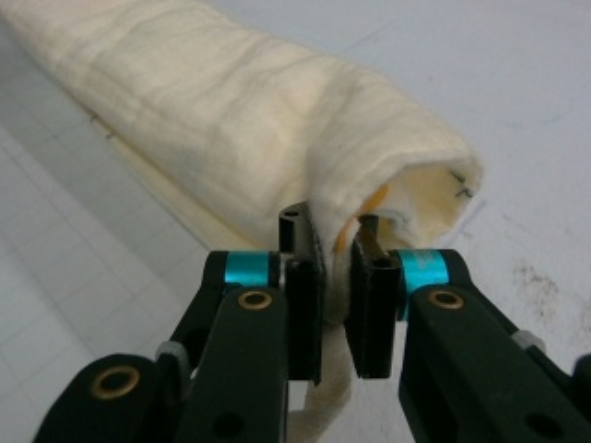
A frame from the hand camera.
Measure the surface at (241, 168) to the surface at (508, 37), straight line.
approx 261 mm
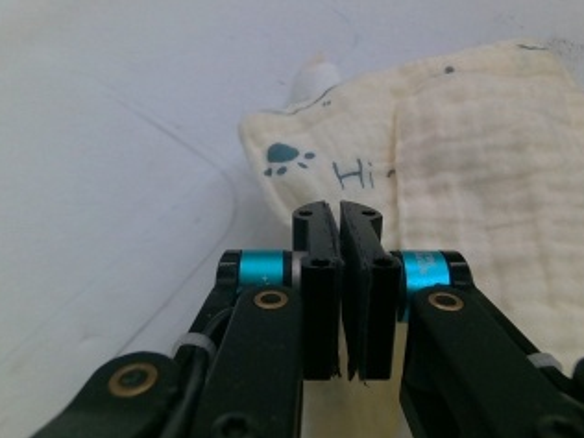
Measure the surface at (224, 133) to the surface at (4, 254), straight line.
approx 96 mm
